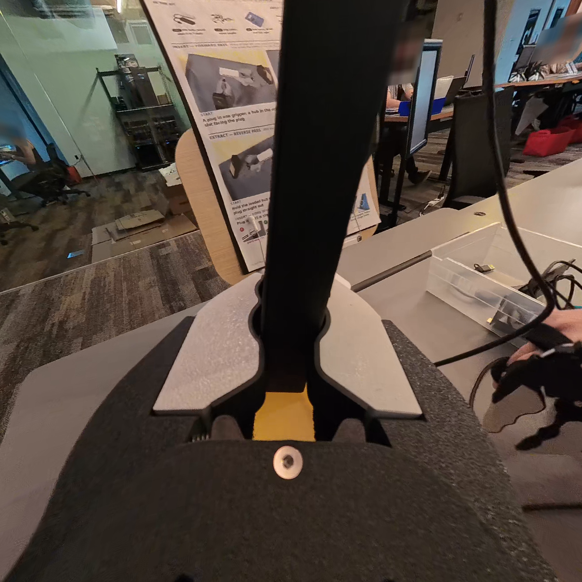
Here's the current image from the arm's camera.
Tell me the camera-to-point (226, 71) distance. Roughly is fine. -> 348 mm from the camera.
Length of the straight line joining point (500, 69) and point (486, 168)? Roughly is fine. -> 5564 mm or so.
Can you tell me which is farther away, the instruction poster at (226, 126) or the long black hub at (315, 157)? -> My answer is the instruction poster.
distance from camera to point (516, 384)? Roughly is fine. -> It's 249 mm away.
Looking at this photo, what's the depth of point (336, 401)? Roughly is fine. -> I'd estimate 68 mm.
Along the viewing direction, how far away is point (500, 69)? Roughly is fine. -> 4537 mm.
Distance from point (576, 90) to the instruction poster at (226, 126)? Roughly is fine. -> Looks like 5306 mm.
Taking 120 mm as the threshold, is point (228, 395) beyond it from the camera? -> No.
